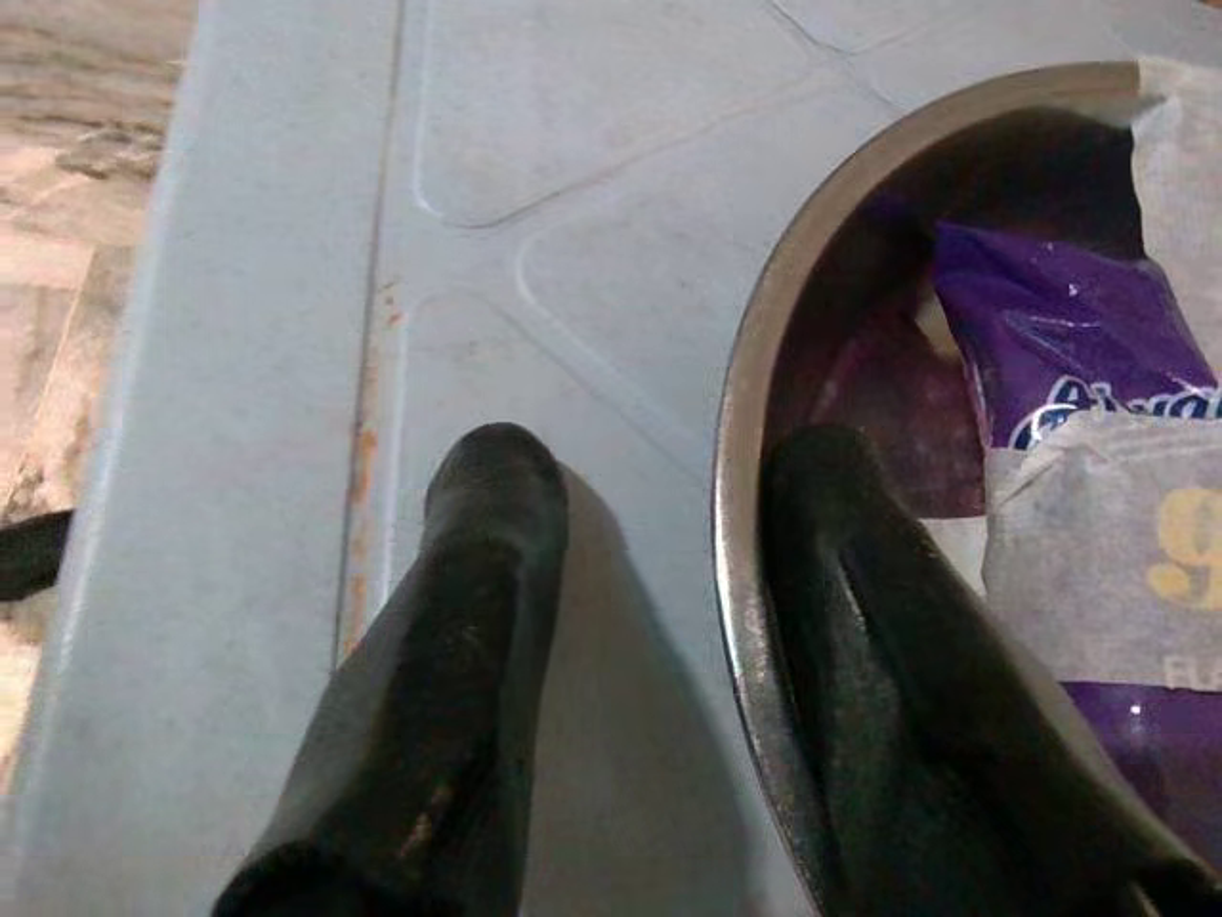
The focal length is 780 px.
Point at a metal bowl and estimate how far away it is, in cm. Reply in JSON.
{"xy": [1024, 151], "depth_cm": 12.6}
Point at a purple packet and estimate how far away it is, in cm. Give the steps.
Pixel: (1066, 329)
Opposite edges: (956, 340), (1175, 305)
Size in pixels = sqrt((1175 - 956)**2 + (340 - 305)**2) = 222 px
Physical size ~ 3.4 cm
Distance from the camera = focal length * physical size / size in pixels = 780 * 3.4 / 222 = 11.9 cm
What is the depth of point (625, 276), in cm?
13.1
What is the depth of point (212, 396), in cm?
10.3
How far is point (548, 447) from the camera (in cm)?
11.2
